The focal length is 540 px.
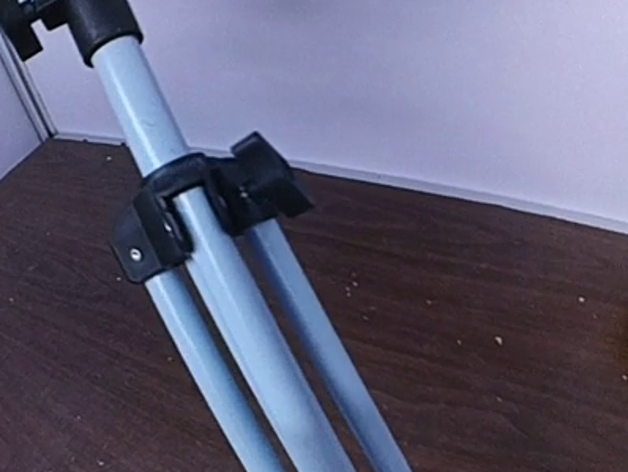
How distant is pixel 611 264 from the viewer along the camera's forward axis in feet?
1.430

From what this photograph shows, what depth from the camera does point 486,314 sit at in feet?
1.386

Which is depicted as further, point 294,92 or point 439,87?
point 294,92

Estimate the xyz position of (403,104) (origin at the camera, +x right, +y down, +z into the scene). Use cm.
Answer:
(9.0, -13.4, 53.2)

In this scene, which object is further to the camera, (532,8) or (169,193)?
(532,8)

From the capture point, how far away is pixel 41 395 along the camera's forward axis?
0.435 meters

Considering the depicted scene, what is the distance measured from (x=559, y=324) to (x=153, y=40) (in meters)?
0.563

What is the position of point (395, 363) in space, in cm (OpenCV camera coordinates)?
(6.3, 9.9, 40.5)

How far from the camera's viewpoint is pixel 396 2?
0.462 m

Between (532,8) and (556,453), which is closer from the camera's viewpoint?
(556,453)

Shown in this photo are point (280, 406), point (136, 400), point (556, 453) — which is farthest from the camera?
point (136, 400)

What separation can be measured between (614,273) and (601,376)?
0.374ft

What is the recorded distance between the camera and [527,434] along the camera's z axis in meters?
0.338

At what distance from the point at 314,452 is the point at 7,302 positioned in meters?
0.521

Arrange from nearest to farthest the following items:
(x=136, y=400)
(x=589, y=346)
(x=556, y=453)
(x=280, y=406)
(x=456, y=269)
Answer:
(x=280, y=406) → (x=556, y=453) → (x=589, y=346) → (x=136, y=400) → (x=456, y=269)

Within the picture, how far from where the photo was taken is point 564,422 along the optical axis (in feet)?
1.109

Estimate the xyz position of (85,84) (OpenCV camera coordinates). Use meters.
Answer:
(-0.348, -0.235, 0.749)

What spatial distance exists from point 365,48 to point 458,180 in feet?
0.560

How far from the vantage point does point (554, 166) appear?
49.1cm

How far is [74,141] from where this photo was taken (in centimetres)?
80.7

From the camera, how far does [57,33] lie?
706mm

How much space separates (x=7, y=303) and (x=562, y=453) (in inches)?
22.50

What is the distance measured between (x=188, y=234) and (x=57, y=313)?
43.3 cm
